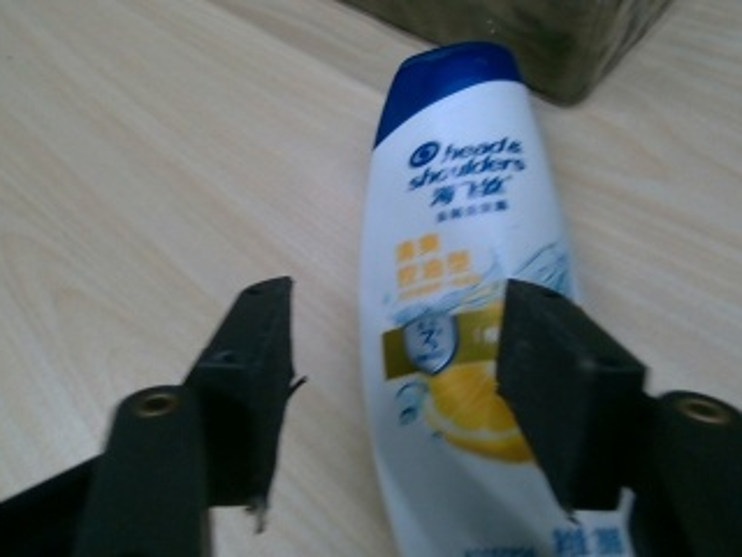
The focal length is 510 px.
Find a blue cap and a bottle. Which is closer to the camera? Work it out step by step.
Blue cap: pixel (444, 70), depth ≈ 16.0 cm
Bottle: pixel (464, 226), depth ≈ 13.3 cm
Compare the depths: 13.3 < 16.0
Closer to the camera: bottle
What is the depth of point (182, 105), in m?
0.225
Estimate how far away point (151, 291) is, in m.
0.182
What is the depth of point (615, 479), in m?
0.071
